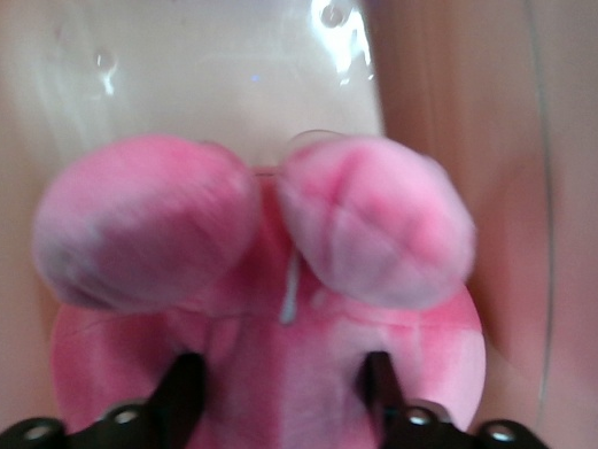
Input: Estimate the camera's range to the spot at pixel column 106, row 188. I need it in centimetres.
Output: 13.4 cm
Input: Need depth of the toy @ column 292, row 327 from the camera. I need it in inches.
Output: 6.0 in
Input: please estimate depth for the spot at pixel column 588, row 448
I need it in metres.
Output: 0.168 m
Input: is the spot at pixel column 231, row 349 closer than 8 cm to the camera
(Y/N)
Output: N
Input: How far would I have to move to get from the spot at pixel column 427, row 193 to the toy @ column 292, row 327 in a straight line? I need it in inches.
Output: 2.5 in
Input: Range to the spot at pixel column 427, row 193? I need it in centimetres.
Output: 13.8 cm
